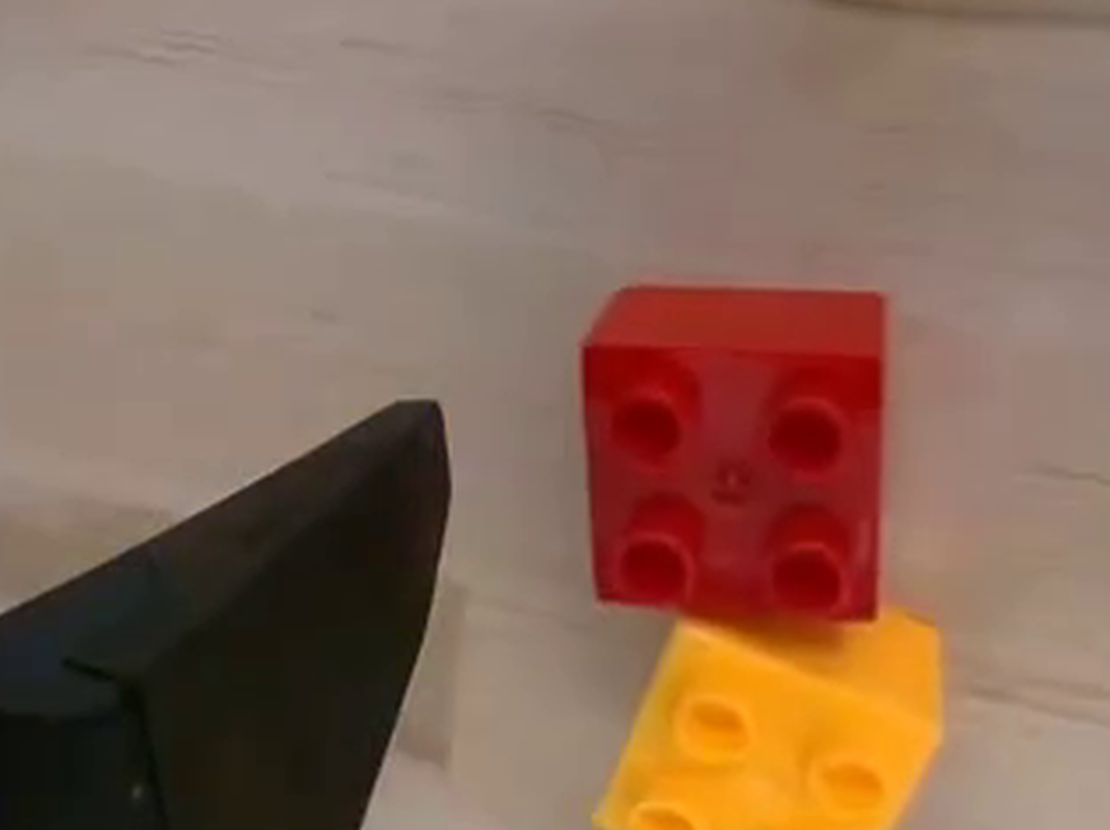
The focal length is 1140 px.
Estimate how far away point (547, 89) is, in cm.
13.1
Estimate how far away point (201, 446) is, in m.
0.154
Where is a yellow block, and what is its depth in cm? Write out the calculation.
Position in the image: (772, 733)
Opposite edges: (628, 744), (940, 744)
Size in pixels = 940 - 628 = 312 px
Real size ≈ 3.6 cm
Depth = focal length × real size / size in pixels = 1140 × 3.6 / 312 = 13.2 cm
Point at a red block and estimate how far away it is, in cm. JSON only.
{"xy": [737, 453], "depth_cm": 12.1}
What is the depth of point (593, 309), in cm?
13.9
